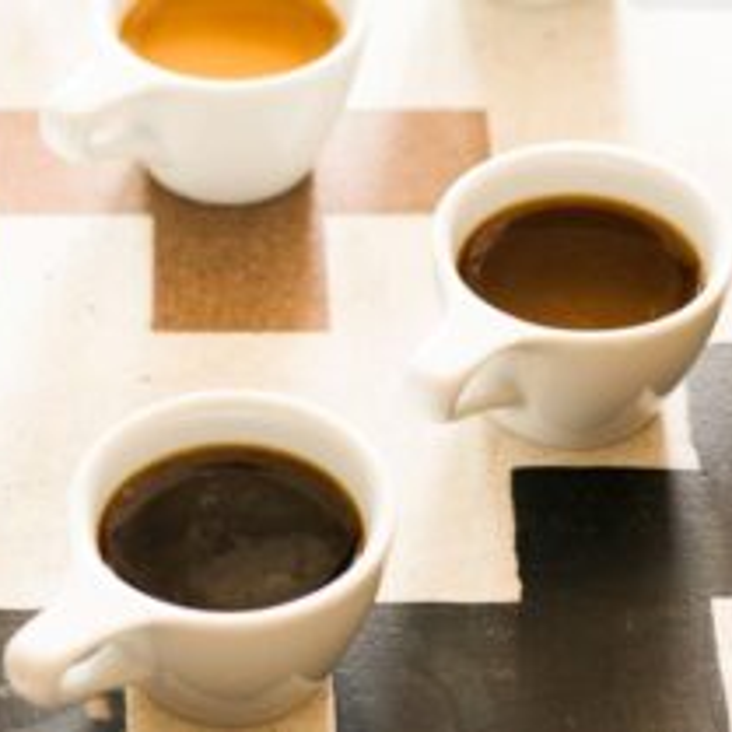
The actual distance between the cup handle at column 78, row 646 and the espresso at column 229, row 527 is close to 3 in.
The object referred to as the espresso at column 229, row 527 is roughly 3 in long.
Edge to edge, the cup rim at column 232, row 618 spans 3 in.
